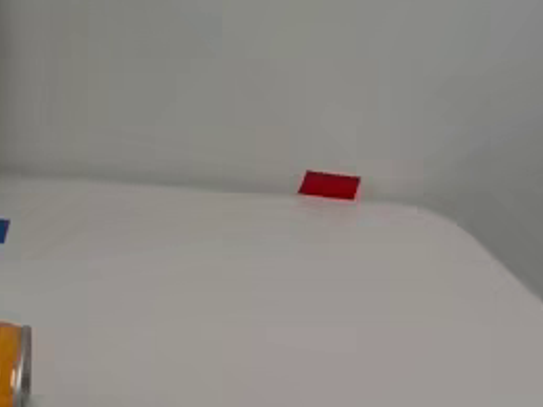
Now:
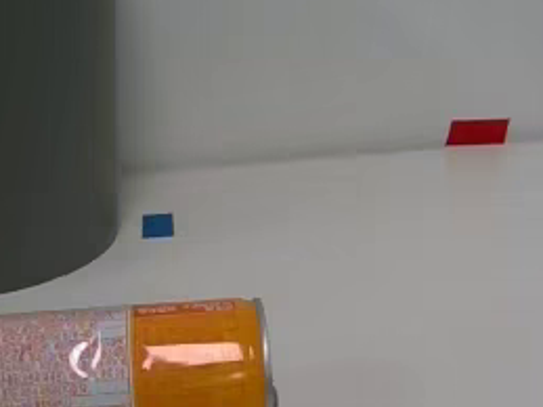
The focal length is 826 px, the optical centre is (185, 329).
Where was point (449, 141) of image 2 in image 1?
[302, 190]
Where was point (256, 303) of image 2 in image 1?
[24, 330]
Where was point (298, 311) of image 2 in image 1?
[99, 339]
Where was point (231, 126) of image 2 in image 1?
[90, 142]
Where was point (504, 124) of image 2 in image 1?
[355, 182]
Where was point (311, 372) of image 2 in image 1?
[89, 402]
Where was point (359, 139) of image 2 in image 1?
[215, 174]
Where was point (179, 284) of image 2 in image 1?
out of view
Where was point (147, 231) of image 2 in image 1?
out of view
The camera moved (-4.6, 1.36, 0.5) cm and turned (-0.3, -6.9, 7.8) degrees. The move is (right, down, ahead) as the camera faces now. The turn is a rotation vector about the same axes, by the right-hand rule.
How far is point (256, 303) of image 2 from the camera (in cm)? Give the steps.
In image 1: (24, 330)
Lens distortion: small
With the camera's turn undone = (24, 330) rotated by (0.3, 6.9, -7.8) degrees = (126, 340)
Shift in x = 126 - 256 = -130 px
Pixels from centre = 126 - 185 = -59 px
Depth = (focal length * move right - pixels from centre * move ahead) / shift = (826 * (-4.6) - (-59) * 0.5) / (-130) = (-3799.6 - (-29.5)) / (-130) = -3770.1 / (-130) = 29.0 cm
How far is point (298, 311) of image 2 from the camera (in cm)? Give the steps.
In image 1: (99, 339)
Lens distortion: small
With the camera's turn undone = (99, 339) rotated by (0.3, 6.9, -7.8) degrees = (200, 339)
Shift in x = 200 - 298 = -98 px
Pixels from centre = 200 - 185 = 15 px
Depth = (focal length * move right - pixels from centre * move ahead) / shift = (826 * (-4.6) - 15 * 0.5) / (-98) = (-3799.6 - 7.5) / (-98) = -3807.1 / (-98) = 38.8 cm
